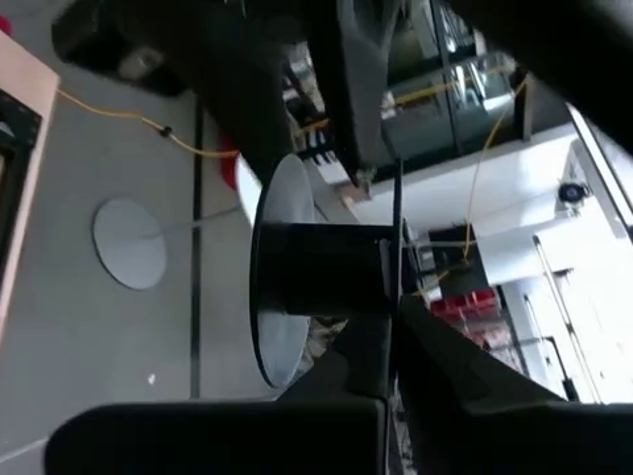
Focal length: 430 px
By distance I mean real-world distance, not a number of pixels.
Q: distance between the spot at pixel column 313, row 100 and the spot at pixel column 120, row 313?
My estimate is 4.8 ft.
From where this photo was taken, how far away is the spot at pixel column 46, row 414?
4.6 ft.
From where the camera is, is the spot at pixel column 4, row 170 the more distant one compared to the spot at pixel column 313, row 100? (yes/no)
No
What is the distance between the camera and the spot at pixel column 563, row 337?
Its depth is about 13.0 ft.
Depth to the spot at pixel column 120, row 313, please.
Somewhere near 5.9 ft.
